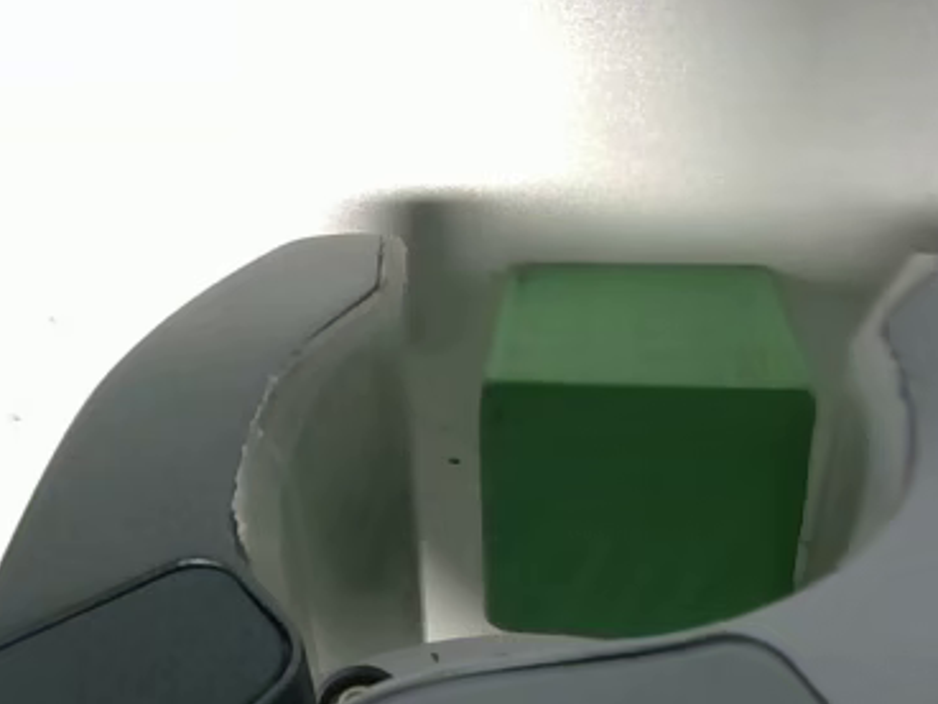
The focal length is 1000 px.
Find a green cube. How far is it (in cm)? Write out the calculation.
Pixel: (646, 399)
Edges: (480, 451), (809, 451)
Apparent size = 809 - 480 = 329 px
Real size ≈ 3.9 cm
Depth = focal length * real size / apparent size = 1000 * 3.9 / 329 = 11.9 cm
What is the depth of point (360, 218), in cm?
15.9
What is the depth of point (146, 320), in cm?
17.4
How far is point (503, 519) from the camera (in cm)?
12.5
